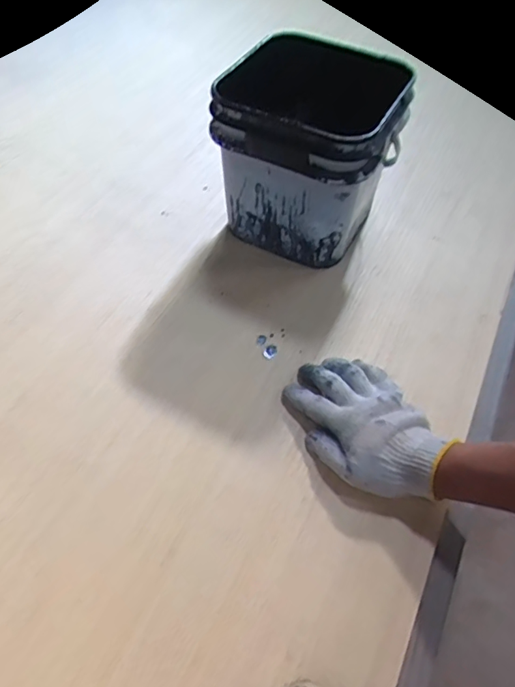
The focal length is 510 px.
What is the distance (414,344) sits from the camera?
633 mm

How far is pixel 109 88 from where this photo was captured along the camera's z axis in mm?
899

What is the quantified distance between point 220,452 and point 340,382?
5.86 inches

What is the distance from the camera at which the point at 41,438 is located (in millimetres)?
535

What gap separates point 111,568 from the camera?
467 mm

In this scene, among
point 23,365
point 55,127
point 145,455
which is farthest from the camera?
point 55,127

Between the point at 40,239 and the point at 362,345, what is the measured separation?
0.461 m

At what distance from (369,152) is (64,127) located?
56.9cm

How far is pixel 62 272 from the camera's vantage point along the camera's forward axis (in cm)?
67.6

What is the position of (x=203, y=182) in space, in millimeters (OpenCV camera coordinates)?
(-84, -250, 784)

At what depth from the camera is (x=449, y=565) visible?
0.478m

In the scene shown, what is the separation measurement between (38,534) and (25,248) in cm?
39.2

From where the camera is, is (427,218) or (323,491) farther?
(427,218)

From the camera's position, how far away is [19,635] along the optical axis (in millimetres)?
436

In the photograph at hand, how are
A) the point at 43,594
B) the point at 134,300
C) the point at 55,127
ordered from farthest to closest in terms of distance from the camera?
the point at 55,127
the point at 134,300
the point at 43,594

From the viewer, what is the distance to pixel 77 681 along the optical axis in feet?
1.363

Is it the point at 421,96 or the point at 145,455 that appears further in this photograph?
the point at 421,96

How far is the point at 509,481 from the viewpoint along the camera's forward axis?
0.420 metres

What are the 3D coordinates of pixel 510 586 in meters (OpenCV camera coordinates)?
(0.657, 0.630, 1.315)

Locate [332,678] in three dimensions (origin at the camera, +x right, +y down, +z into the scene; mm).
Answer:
(63, 279, 421)

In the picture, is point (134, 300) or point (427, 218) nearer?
point (134, 300)

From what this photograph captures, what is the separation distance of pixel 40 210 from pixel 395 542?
639mm

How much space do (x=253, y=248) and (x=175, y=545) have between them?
1.319ft
